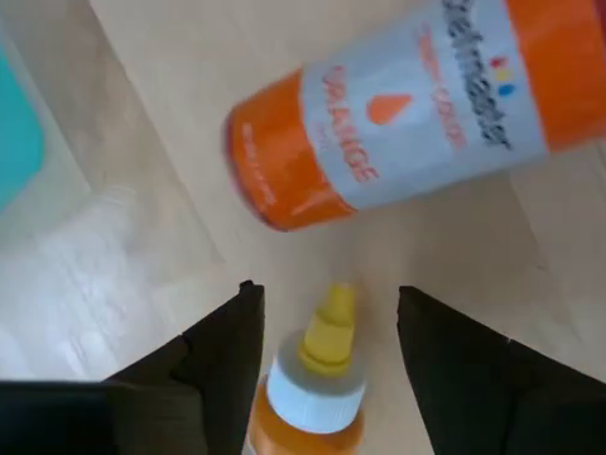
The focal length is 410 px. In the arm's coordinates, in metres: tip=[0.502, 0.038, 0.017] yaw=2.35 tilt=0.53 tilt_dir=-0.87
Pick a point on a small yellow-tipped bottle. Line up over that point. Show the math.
Small yellow-tipped bottle: at (311, 378)
Where the gripper would land: (345, 287)
Offset right in the picture ≈ -0.001 m
Offset up in the picture ≈ -0.018 m
Picture right, in the arm's axes = (cos(yaw), sin(yaw)) = (cos(2.35), sin(2.35)) = (-0.703, 0.711)
Picture up, in the arm's axes = (-sin(yaw), cos(yaw)) = (-0.711, -0.703)
Move = offset right * picture right + offset up * picture up = -0.001 * (-0.703, 0.711) + (-0.018) * (-0.711, -0.703) = (0.014, 0.012) m
Goal = tip + move = (0.502, 0.038) + (0.014, 0.012) = (0.516, 0.050) m
Length of the move = sqrt(0.014^2 + 0.012^2) = 0.018 m
Lined up before moving (within 0.02 m)? 0.018 < 0.02, so yes
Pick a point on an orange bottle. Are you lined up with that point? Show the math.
Orange bottle: at (438, 108)
Where the gripper would land: (345, 287)
Offset right in the picture ≈ 0.026 m
Offset up in the picture ≈ 0.050 m
Picture right, in the arm's axes = (cos(yaw), sin(yaw)) = (cos(2.35), sin(2.35)) = (-0.703, 0.711)
Picture up, in the arm's axes = (-sin(yaw), cos(yaw)) = (-0.711, -0.703)
Move = offset right * picture right + offset up * picture up = 0.026 * (-0.703, 0.711) + 0.050 * (-0.711, -0.703) = (-0.054, -0.017) m
Goal = tip + move = (0.502, 0.038) + (-0.054, -0.017) = (0.448, 0.021) m
Length of the move = sqrt((-0.054)^2 + (-0.017)^2) = 0.057 m
Lined up (within 0.02 m)? 0.057 >= 0.02, so no
